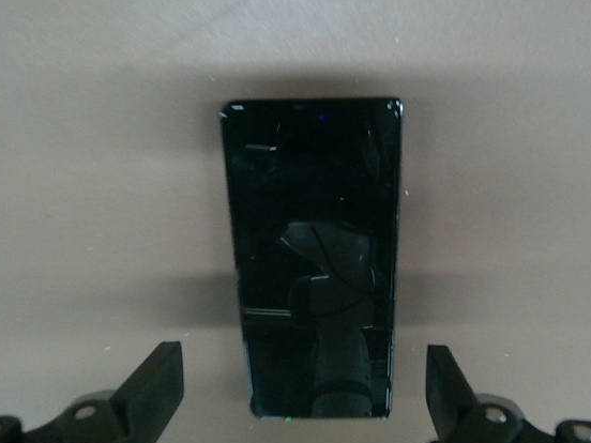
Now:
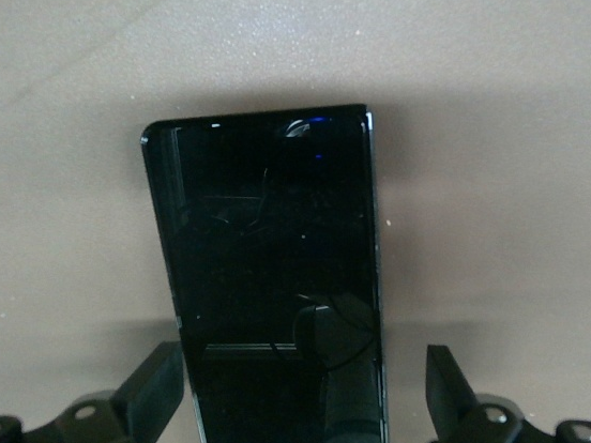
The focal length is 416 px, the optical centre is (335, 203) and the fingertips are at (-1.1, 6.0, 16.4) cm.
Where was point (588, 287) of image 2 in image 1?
[559, 255]
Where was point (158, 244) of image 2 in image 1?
[226, 201]
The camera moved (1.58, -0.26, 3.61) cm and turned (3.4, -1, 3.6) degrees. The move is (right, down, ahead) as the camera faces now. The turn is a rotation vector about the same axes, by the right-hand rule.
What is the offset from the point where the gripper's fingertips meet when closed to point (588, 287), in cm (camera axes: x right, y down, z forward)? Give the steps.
In image 1: (559, 255)
Lens distortion: small
With the camera's turn undone = (559, 255) rotated by (-3.4, 1, -3.6) degrees = (574, 266)
Disparity in y = 266 - 287 = -21 px
Pixels from centre = 266 - 203 = 63 px
Depth = (focal length * move down - pixels from centre * move ahead) / disparity = (416 * (-0.26) - 63 * 3.61) / (-21) = (-108.16 - 227.43) / (-21) = -335.59 / (-21) = 16.0 cm
Right of the camera = (x - centre x) * depth / focal length = (588 - 335) * 16.0 / 416 = 9.7 cm
Down from the camera = (y - centre y) * depth / focal length = (287 - 203) * 16.0 / 416 = 3.2 cm
Offset = (right, down, depth) - fingertips = (9.7, 3.2, 16.0) - (-1.1, 6.0, 16.4) = (10.8, -2.8, -0.4) cm
Between the fingers? no
